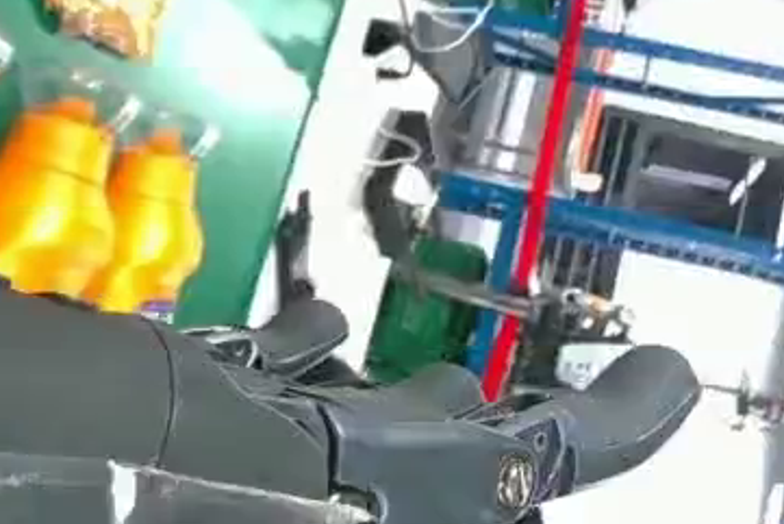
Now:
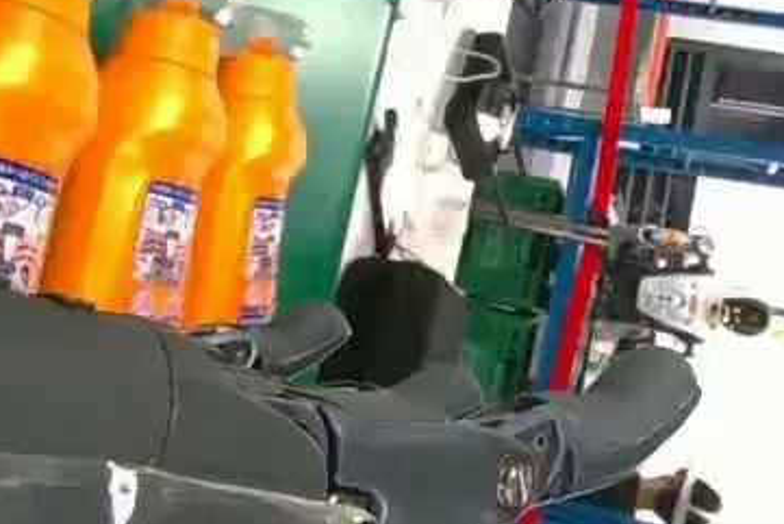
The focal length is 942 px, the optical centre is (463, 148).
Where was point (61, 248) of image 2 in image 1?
out of view
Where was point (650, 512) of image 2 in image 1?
out of view
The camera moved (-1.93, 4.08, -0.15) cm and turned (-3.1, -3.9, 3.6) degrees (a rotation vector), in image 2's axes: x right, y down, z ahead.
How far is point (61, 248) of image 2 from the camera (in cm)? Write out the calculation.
Same point in image 1: out of view, so can't triangulate
Depth ≈ 43.9 cm
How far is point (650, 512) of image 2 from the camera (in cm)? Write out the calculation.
Same point in image 1: out of view, so can't triangulate
Depth ≈ 310.1 cm
